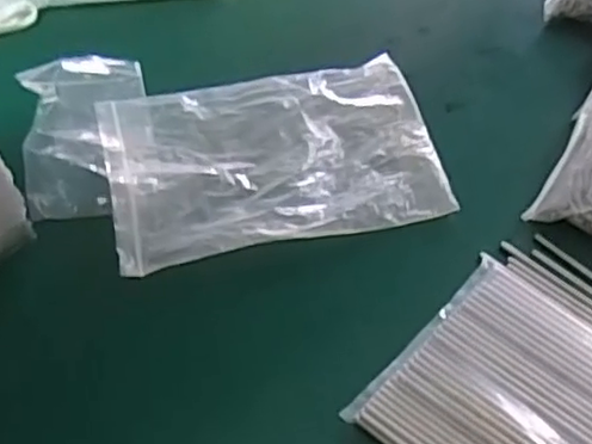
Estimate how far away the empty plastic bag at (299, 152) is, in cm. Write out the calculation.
Edges: (109, 190), (431, 136)
Physical span: about 30.5 cm
Span in the image = sqrt((431 - 109)^2 + (190 - 136)^2) = 326 px
Focal length: about 770 px
Depth = focal length * physical span / span in the image = 770 * 30.5 / 326 = 72.0 cm
